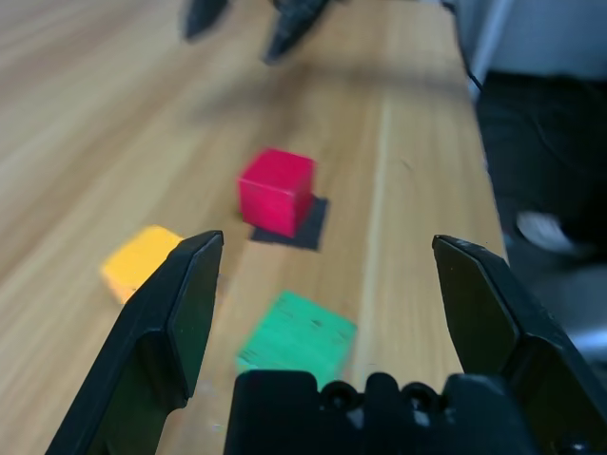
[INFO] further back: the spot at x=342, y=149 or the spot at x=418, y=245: spot at x=342, y=149
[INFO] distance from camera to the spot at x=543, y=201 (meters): 1.39
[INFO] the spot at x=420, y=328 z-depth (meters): 0.22
